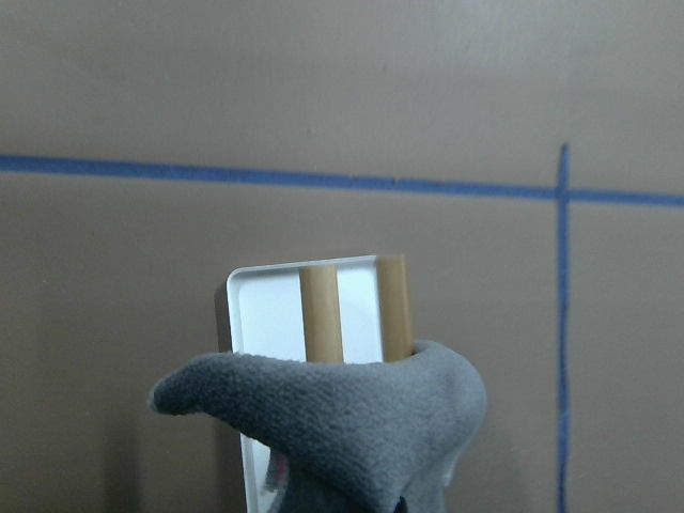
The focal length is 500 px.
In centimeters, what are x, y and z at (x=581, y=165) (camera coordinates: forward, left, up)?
(38.3, -18.4, 7.3)

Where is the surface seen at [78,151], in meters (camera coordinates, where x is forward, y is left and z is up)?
(0.301, 0.160, 0.066)

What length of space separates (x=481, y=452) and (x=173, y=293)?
238 millimetres

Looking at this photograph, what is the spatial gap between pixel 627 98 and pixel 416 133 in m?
0.185

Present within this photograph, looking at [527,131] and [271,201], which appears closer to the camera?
[271,201]

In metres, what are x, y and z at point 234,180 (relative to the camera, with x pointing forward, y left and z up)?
(0.322, 0.070, 0.051)

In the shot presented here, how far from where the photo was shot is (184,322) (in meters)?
0.311

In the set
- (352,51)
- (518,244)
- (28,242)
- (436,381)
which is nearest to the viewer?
(436,381)

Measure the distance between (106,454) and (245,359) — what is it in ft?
0.666

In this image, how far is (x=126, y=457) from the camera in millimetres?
299

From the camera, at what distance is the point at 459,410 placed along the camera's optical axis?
0.153 meters

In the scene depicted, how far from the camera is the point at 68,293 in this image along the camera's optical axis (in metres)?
0.296

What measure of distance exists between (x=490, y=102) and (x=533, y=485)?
0.927ft

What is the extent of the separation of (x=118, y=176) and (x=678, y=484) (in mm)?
475

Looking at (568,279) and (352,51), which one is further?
(568,279)

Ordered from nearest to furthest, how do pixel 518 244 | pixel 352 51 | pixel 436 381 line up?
pixel 436 381
pixel 352 51
pixel 518 244

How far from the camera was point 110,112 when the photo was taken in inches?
12.04

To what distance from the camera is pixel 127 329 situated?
0.303m

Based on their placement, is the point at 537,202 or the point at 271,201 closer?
the point at 271,201

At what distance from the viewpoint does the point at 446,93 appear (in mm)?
359

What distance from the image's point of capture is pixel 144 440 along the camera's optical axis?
0.302 meters

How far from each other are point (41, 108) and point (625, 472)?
1.577ft

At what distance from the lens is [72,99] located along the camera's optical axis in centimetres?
30.1
